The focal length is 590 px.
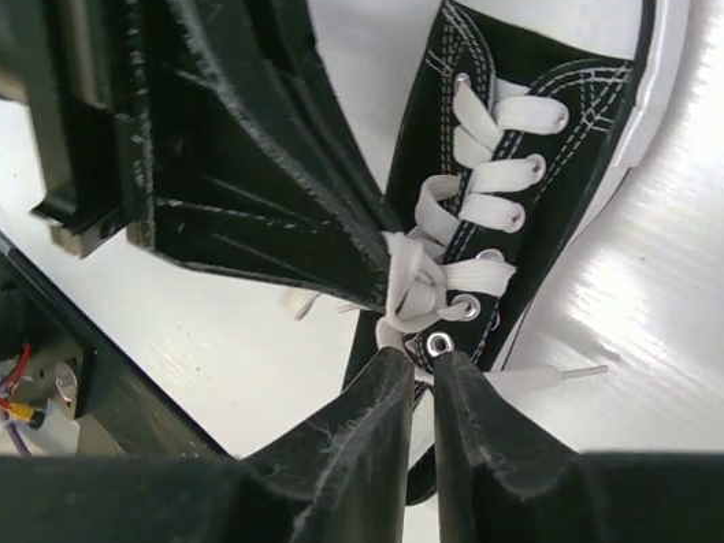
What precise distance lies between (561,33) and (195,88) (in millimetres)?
104

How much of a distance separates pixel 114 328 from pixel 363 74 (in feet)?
0.893

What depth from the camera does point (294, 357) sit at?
0.323m

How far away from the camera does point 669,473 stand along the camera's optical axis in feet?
0.103

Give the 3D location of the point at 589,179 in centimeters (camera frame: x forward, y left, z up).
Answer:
(18.2, -7.3, 2.9)

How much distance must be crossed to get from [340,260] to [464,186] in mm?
50

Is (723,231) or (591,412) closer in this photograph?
(723,231)

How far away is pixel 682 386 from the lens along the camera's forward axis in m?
0.199

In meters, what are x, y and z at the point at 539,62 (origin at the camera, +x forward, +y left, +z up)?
(0.175, -0.054, 0.063)

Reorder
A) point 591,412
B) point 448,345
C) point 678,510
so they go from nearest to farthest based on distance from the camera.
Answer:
point 678,510 → point 448,345 → point 591,412

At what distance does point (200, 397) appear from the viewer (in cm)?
38.2

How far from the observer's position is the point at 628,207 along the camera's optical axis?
203mm

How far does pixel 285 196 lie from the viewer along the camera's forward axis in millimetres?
175

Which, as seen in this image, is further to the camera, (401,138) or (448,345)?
(401,138)

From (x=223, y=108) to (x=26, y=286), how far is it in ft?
1.312

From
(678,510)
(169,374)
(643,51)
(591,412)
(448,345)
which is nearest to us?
(678,510)

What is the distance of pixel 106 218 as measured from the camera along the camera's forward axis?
0.176 metres

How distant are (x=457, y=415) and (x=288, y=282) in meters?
0.103

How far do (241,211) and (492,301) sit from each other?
0.084m

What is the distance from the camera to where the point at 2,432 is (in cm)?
58.8

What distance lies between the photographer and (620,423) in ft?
0.706

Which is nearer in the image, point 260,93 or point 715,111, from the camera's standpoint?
point 260,93

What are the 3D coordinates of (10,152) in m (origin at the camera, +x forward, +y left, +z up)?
(0.493, 0.271, 0.092)
